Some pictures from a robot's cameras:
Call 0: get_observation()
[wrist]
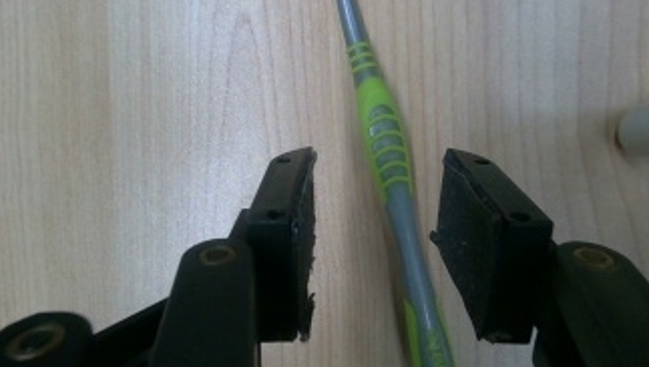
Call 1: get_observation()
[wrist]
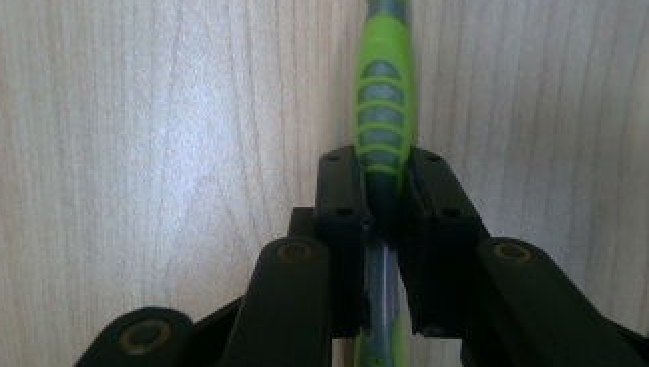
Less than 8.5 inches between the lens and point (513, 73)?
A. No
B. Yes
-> B
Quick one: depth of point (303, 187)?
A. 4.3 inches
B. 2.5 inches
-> A
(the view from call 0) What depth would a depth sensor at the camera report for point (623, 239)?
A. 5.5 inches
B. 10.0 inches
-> A
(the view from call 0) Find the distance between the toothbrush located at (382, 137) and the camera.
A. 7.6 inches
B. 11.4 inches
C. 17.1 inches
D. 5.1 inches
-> D
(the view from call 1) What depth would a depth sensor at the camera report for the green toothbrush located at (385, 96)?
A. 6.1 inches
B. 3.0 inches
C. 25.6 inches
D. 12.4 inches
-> B
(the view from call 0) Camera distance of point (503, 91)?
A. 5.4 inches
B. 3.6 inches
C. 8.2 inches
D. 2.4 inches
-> A
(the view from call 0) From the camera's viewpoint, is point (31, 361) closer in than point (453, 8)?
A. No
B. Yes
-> B
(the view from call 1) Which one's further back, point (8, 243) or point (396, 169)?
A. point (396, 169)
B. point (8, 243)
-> B
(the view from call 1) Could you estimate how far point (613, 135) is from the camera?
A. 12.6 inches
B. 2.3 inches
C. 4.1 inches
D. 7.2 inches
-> C
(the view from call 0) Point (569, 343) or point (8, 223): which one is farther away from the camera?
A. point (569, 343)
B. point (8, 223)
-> B
